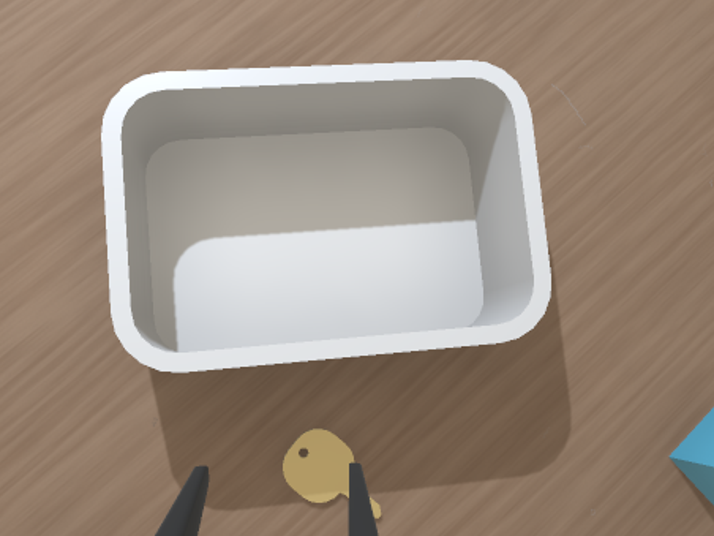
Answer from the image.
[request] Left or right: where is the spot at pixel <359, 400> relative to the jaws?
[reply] right
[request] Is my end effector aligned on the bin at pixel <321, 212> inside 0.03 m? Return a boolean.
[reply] true
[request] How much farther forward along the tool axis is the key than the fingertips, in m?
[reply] 0.146
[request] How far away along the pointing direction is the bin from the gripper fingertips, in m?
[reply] 0.198
